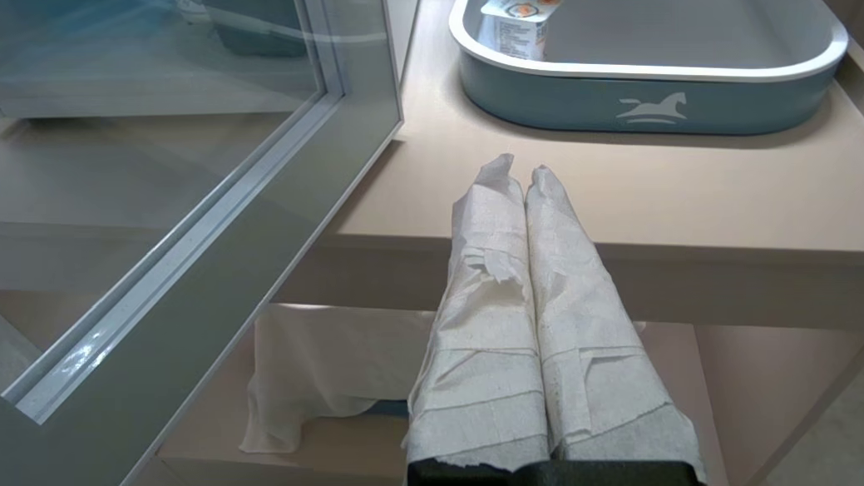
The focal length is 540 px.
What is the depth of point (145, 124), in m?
0.501
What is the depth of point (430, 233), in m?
0.394
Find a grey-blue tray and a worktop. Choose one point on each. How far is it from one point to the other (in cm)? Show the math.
Grey-blue tray: at (649, 93), depth: about 44.2 cm
Worktop: at (690, 191), depth: about 41.7 cm
Offset in the image plane: about 8.6 cm
Depth offset = 44.2 - 41.7 = 2.5 cm
Straight-line distance = sqrt(offset in the image plane^2 + depth offset^2) = sqrt(8.6^2 + 2.5^2) = 9.0 cm
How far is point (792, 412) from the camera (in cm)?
57.7
